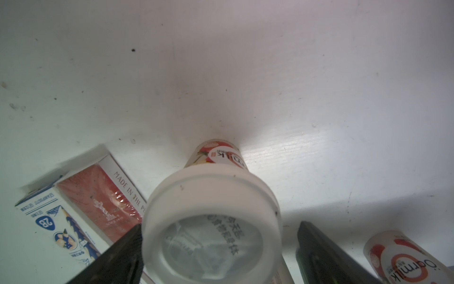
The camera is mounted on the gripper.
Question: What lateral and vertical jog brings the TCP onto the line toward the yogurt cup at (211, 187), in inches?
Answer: left by 0.2 inches, up by 1.7 inches

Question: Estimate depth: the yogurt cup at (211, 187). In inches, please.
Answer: approximately 2.5 inches

